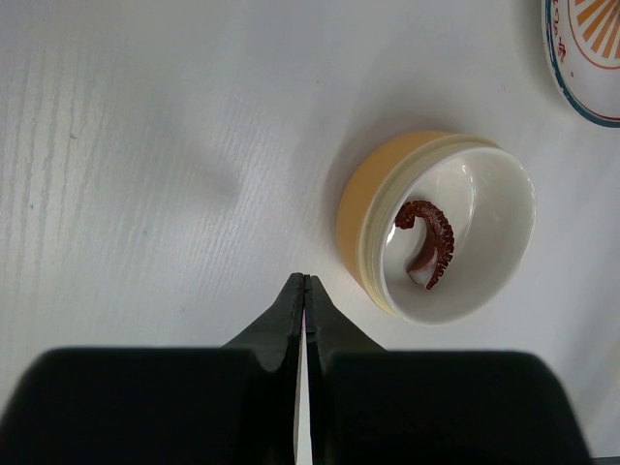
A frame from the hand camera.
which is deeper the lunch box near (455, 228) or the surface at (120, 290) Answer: Probably the lunch box near (455, 228).
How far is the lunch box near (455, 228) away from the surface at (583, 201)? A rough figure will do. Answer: About 146 mm, straight-line.
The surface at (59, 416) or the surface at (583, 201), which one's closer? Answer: The surface at (59, 416), by the look of it.
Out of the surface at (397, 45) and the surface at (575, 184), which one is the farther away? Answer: The surface at (575, 184) is more distant.
